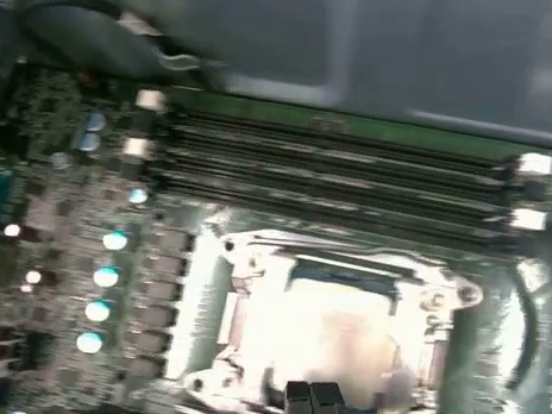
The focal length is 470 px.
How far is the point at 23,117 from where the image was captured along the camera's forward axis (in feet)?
0.697

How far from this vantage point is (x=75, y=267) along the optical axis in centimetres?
19.8

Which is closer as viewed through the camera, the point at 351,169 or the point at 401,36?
the point at 401,36

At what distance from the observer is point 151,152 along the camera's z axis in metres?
0.190

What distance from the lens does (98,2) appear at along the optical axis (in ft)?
0.517

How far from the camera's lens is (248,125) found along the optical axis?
20.0 centimetres

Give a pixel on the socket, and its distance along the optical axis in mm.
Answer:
(319, 325), 176 mm

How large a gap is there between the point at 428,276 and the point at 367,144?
0.189ft

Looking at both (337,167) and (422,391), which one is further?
(337,167)

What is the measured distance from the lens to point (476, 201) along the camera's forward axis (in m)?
0.182

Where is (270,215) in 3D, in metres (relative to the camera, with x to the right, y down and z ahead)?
(-0.002, 0.004, 0.192)

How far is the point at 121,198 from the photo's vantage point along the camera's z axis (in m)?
0.202

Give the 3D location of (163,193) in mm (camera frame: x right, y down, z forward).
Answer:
(-47, -6, 200)

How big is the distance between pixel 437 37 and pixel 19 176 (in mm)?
179

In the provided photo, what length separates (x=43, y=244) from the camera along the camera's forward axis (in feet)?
0.663

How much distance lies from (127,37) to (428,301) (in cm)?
14.9

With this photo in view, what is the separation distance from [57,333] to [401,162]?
0.158 meters

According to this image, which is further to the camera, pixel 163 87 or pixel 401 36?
pixel 163 87
